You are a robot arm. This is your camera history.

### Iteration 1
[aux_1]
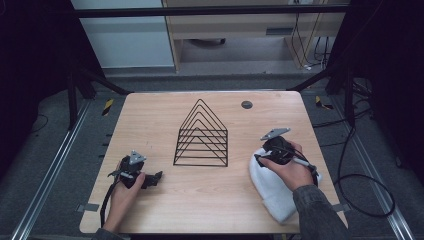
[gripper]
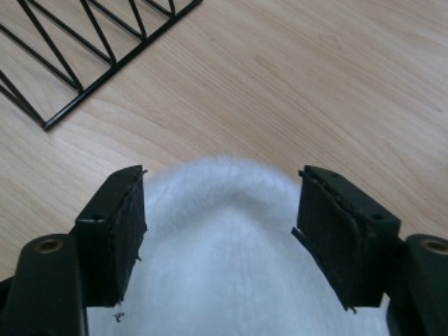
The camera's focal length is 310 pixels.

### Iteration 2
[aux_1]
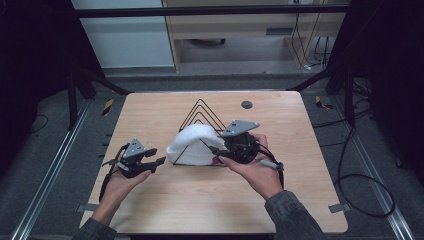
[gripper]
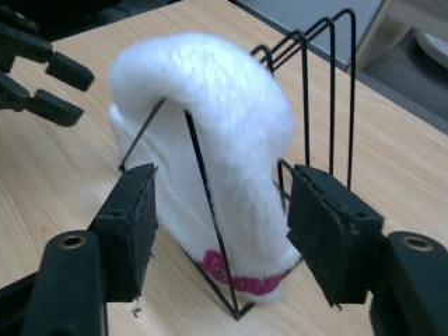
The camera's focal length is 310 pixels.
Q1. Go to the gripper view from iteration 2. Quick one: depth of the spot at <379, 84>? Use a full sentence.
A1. Relative to the camera, the spot at <379, 84> sits at a depth of 1509 millimetres.

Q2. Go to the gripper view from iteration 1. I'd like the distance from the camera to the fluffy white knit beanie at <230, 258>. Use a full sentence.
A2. The photo places the fluffy white knit beanie at <230, 258> at a depth of 165 millimetres.

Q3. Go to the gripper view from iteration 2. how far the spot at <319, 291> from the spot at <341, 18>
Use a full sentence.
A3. The estimated distance from the spot at <341, 18> to the spot at <319, 291> is 1385 millimetres.

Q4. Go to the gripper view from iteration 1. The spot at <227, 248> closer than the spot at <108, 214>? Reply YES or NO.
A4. NO.

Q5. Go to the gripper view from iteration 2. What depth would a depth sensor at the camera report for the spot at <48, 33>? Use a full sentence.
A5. Measured from the camera, the spot at <48, 33> is 1327 millimetres away.

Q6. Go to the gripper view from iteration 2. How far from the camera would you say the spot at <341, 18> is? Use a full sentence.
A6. The spot at <341, 18> is at a depth of 1362 millimetres.

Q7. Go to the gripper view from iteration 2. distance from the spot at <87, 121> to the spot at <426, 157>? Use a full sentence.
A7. The segment joining the spot at <87, 121> and the spot at <426, 157> has a length of 425 millimetres.

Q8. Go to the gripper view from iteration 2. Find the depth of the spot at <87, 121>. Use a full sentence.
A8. From where the picture was taken, the spot at <87, 121> is about 359 millimetres away.

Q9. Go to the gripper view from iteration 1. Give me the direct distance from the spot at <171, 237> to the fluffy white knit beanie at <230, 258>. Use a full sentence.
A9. Measured point to point, the spot at <171, 237> and the fluffy white knit beanie at <230, 258> are 34 millimetres apart.

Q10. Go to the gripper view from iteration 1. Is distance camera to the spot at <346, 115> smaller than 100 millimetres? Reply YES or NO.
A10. NO.

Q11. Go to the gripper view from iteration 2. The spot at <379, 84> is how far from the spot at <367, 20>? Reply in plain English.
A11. Straight-line distance, the spot at <367, 20> to the spot at <379, 84>: 337 millimetres.

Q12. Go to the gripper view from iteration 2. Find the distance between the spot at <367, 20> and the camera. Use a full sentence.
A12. The photo places the spot at <367, 20> at a depth of 1294 millimetres.

